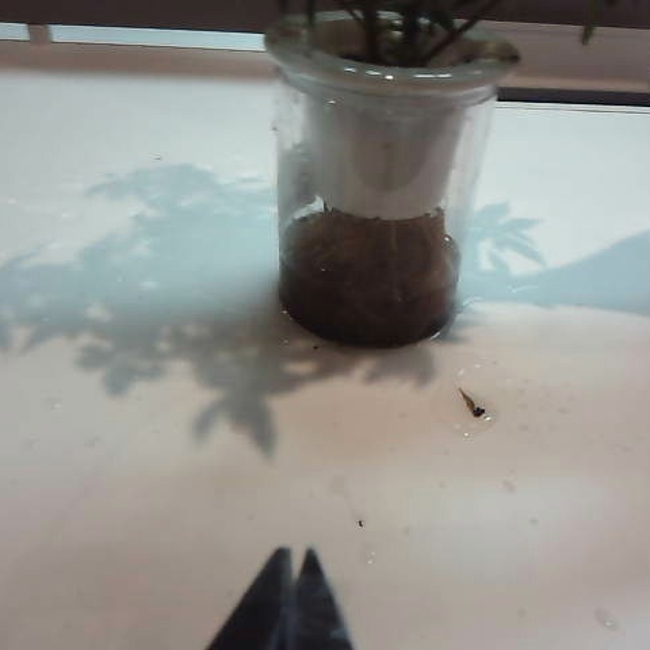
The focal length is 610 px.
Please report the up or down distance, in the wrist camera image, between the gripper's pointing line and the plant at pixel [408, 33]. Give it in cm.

6.1 up

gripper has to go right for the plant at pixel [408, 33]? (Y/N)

Y

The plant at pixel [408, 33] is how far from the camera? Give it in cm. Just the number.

26.9

